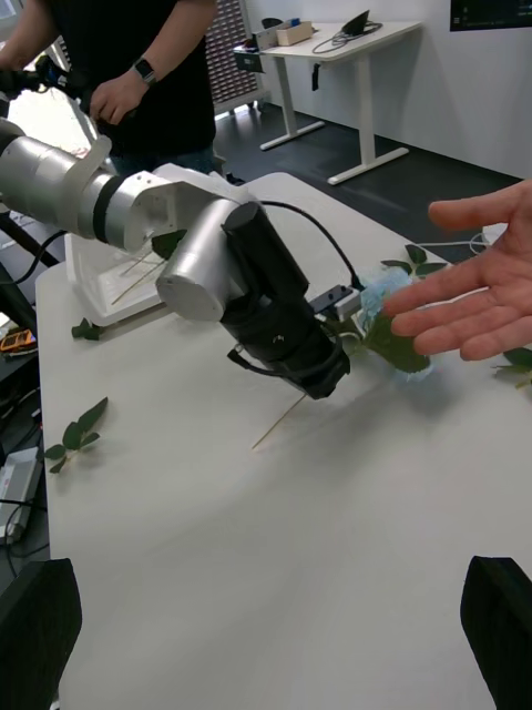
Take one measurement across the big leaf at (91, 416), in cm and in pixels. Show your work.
True span ≈ 6.0 cm
Edge pixels: (80, 428), (108, 400)
Span in the image = √((108 − 80)² + (428 − 400)²) = 40 px
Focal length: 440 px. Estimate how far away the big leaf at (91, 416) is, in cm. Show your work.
Distance from the camera = focal length × true span / span in the image = 440 × 6.0 / 40 = 66.0 cm
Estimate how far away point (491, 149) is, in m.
2.328
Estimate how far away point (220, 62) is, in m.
4.055
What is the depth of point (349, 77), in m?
3.125
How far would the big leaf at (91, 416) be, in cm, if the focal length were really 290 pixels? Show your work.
Distance from the camera = focal length × true span / span in the image = 290 × 6.0 / 40 = 43.5 cm
